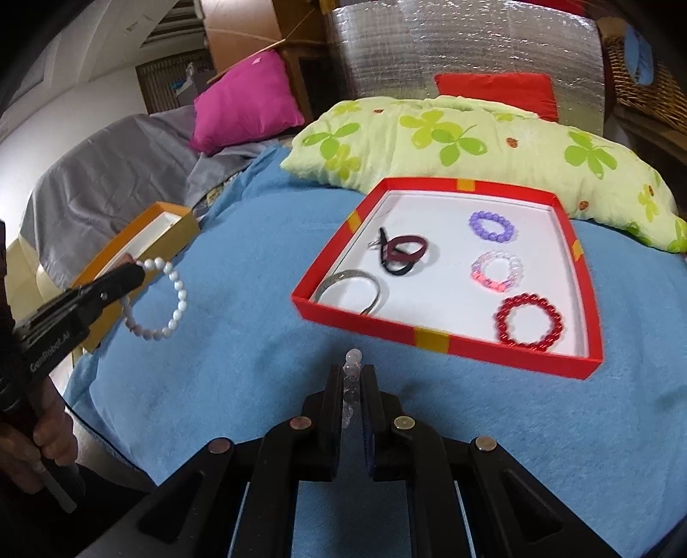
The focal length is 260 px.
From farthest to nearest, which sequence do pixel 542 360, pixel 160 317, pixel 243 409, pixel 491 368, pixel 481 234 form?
1. pixel 160 317
2. pixel 481 234
3. pixel 243 409
4. pixel 491 368
5. pixel 542 360

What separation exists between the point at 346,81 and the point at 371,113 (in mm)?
638

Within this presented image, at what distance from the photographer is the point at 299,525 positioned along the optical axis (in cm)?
12.5

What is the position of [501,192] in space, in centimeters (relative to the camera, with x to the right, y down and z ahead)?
(21.8, -15.6, 30.5)

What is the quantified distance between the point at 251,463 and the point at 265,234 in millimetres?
379

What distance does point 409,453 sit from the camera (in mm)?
69

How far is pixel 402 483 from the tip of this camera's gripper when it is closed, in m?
0.08

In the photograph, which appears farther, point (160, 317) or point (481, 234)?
point (160, 317)

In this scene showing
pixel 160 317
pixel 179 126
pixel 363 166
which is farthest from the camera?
pixel 179 126

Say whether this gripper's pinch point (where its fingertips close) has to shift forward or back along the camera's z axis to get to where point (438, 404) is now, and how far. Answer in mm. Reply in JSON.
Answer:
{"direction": "forward", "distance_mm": 36}

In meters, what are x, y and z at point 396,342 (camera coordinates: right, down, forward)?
(0.039, 0.032, 0.207)

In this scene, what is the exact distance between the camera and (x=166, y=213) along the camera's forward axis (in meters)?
0.51

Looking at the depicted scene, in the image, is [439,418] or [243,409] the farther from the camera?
[243,409]

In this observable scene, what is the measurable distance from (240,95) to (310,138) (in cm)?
45.5

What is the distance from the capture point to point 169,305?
32.3 cm

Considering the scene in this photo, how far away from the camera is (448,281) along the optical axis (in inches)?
9.30

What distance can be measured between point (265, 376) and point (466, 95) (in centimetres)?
94.6

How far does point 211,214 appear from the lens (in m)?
0.52

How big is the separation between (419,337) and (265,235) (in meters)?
0.30

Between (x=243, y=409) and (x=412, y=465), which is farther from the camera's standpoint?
(x=243, y=409)

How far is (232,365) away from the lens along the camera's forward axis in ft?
0.74

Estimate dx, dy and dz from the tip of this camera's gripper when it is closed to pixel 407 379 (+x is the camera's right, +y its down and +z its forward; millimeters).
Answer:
(43, 20, 55)

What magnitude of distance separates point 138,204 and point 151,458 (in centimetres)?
66.0

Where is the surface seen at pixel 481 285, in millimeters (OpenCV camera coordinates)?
(125, -15, 223)

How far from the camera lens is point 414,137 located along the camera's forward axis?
35.2 cm

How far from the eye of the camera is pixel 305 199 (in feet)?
1.51

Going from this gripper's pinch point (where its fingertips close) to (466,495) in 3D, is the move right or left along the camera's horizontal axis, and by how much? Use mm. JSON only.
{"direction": "right", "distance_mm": 34}
